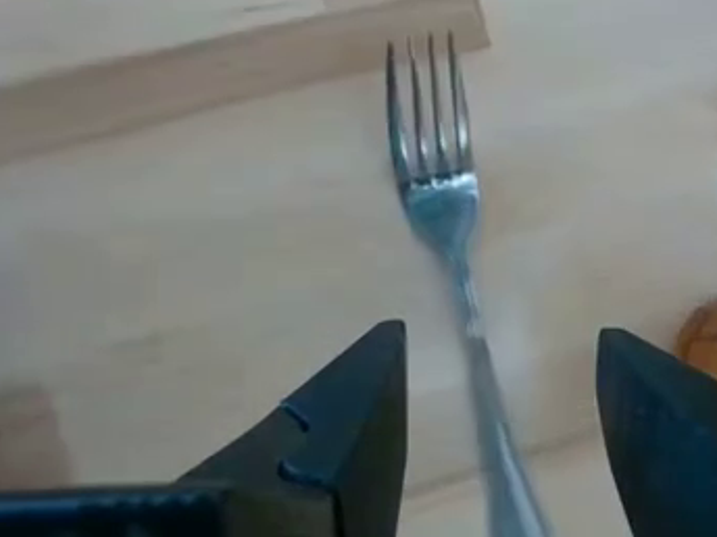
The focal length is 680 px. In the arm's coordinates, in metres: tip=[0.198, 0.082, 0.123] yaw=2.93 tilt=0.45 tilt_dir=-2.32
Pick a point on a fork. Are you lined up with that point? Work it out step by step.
Fork: pixel (449, 252)
Going straight down, the gripper lands at: (392, 303)
Gap right in the image ≈ 0.019 m
Gap up in the image ≈ 0.017 m
Image right, in the arm's axes = (cos(yaw), sin(yaw)) = (cos(2.93), sin(2.93)) = (-0.978, 0.210)
Image up, in the arm's axes = (-sin(yaw), cos(yaw)) = (-0.210, -0.978)
Move = gap right × image right + gap up × image up = 0.019 × (-0.978, 0.210) + 0.017 × (-0.210, -0.978) = (-0.022, -0.013) m
Goal = tip + move = (0.198, 0.082) + (-0.022, -0.013) = (0.176, 0.069) m
Length of the move = √((-0.022)² + (-0.013)²) = 0.026 m
Lined up (within 0.02 m)? 0.026 ≥ 0.02, so no
